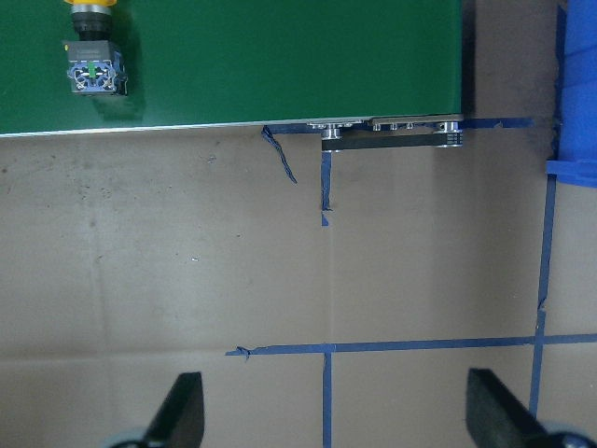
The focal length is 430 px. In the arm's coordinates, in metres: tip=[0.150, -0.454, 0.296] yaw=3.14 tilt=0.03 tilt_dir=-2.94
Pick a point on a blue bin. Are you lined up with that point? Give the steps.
Blue bin: at (575, 167)
Going straight down, the gripper lands at: (305, 248)
Error right in the image ~ 0.253 m
Error up in the image ~ 0.078 m
Image right, in the arm's axes = (cos(yaw), sin(yaw)) = (cos(3.14), sin(3.14)) = (-1.000, 0.002)
Image up, in the arm's axes = (-sin(yaw), cos(yaw)) = (-0.002, -1.000)
Move = error right * image right + error up * image up = 0.253 * (-1.000, 0.002) + 0.078 * (-0.002, -1.000) = (-0.253, -0.077) m
Target = tip + move = (0.150, -0.454) + (-0.253, -0.077) = (-0.103, -0.531) m
Length of the move = sqrt((-0.253)**2 + (-0.077)**2) = 0.264 m
Lined up (within 0.02 m)? 0.264 >= 0.02, so no
